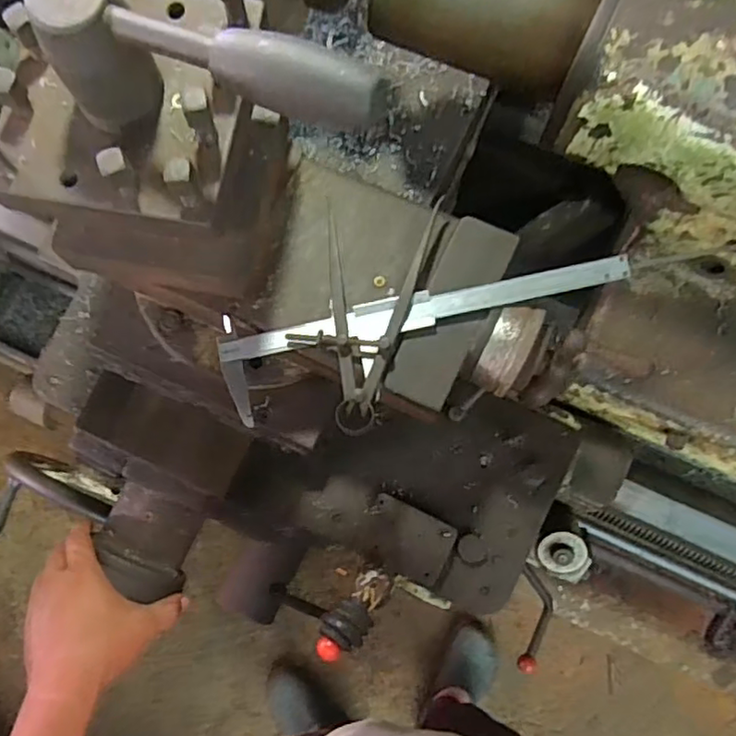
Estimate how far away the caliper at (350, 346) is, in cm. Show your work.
Edges: (440, 196), (363, 433)
True size ≈ 17.2 cm
Size in pixels = sqrt((440 - 363)^2 + (433 - 196)^2) = 249 px
Focal length ≈ 630 px
Distance = focal length * true size / size in pixels = 630 * 17.2 / 249 = 43.5 cm
